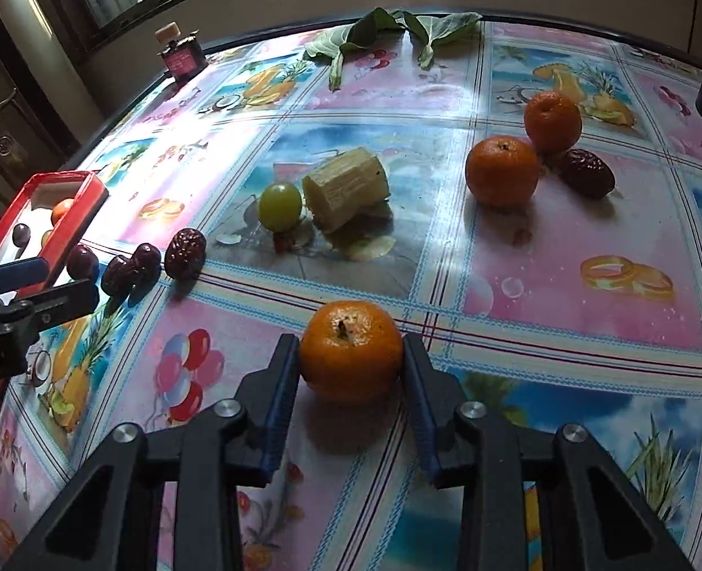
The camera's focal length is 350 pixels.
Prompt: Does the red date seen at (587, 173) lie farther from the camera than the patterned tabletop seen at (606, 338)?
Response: yes

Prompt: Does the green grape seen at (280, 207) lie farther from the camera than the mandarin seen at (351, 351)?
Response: yes

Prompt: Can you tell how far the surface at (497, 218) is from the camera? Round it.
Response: 15 cm

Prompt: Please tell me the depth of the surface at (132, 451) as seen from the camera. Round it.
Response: 6 cm

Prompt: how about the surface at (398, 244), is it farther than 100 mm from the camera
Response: yes

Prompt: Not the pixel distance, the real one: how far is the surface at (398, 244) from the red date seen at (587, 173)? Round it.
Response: 11 cm

